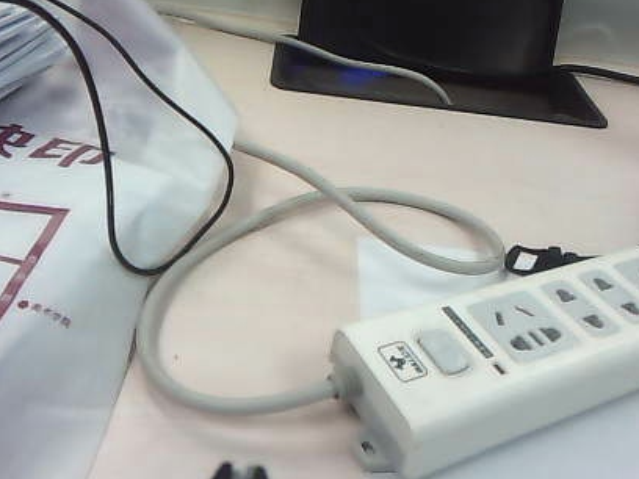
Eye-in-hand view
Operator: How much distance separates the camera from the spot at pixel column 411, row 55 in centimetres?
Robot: Around 60.4 cm
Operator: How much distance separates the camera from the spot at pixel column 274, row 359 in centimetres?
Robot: Around 31.0 cm
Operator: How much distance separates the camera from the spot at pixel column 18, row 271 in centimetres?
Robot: Around 28.4 cm
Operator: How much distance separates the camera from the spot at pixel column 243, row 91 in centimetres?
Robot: Around 52.1 cm
